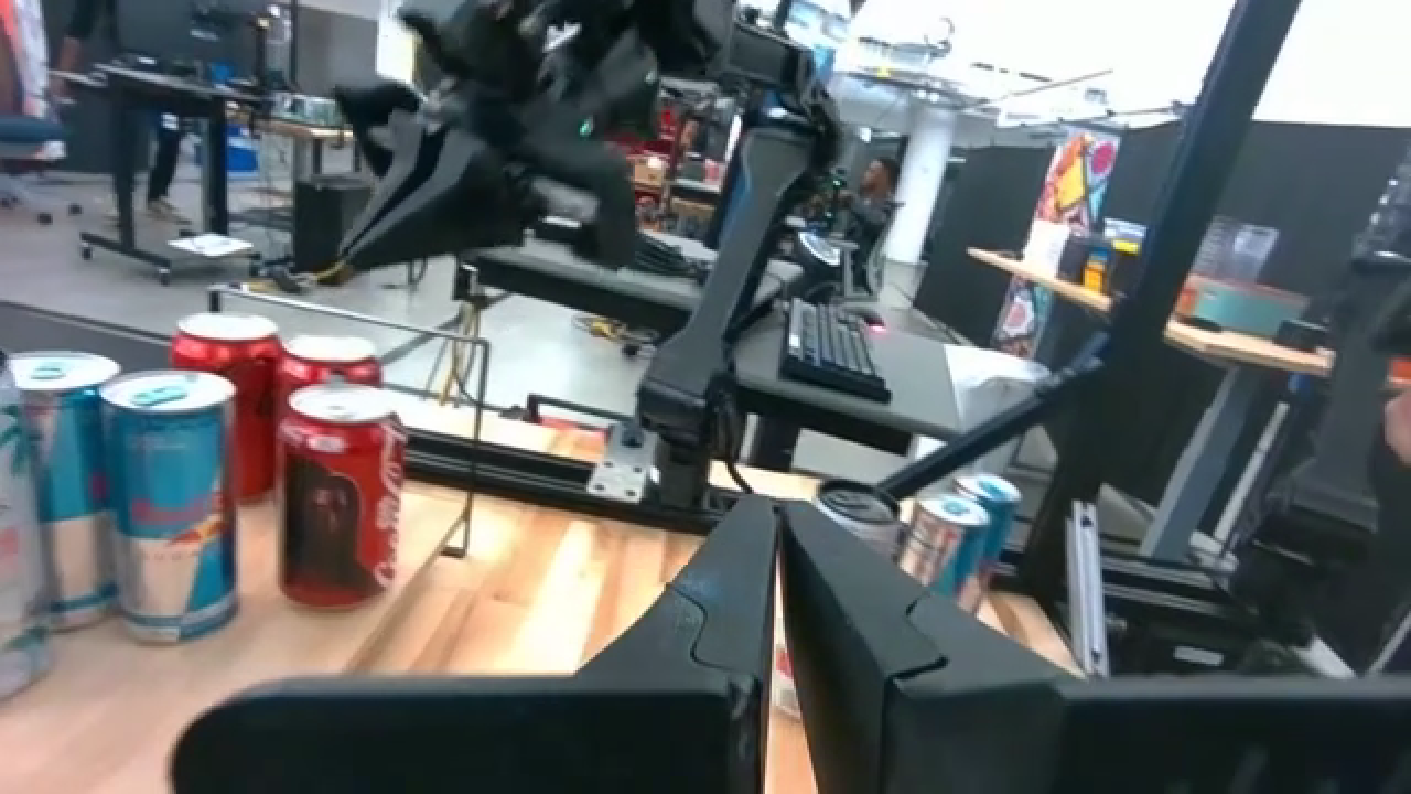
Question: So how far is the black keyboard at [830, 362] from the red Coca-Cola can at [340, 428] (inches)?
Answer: About 28 inches

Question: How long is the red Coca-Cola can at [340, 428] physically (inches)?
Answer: About 5 inches

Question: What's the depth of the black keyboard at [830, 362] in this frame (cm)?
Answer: About 99 centimeters

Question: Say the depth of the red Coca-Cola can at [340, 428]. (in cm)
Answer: About 38 centimeters

